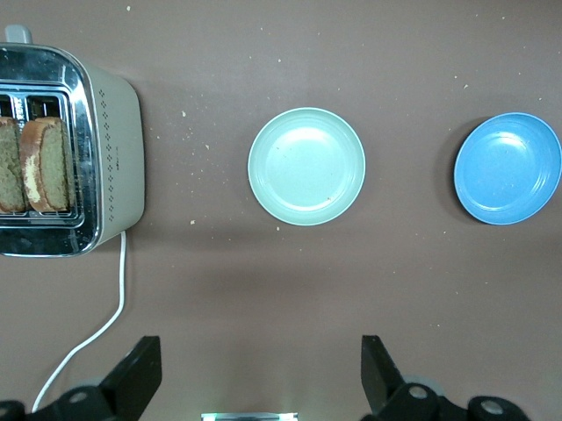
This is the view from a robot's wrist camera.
best vertical move in the frame to get closer to the bread slice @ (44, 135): up
Best lateral move for the gripper to line up with the toaster: left.
To line up with the bread slice, the gripper should sidestep left.
